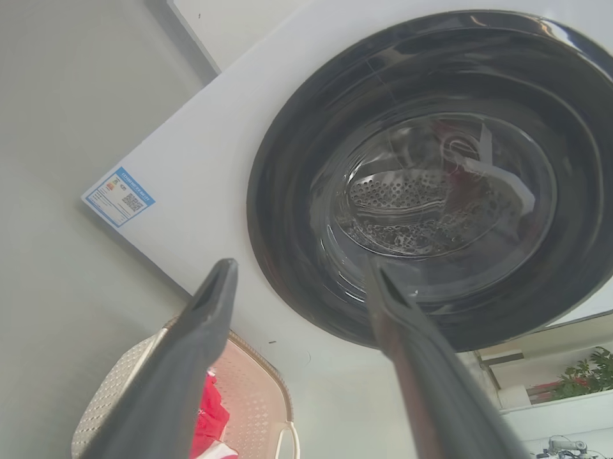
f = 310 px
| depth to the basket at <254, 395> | 55.5cm. |
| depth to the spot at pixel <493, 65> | 30.5cm. |
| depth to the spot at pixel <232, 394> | 56.2cm. |
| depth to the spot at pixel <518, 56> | 29.4cm. |
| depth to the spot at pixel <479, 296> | 46.4cm. |
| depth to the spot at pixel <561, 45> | 27.8cm. |
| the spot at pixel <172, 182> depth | 45.8cm. |
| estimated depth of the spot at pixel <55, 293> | 44.3cm. |
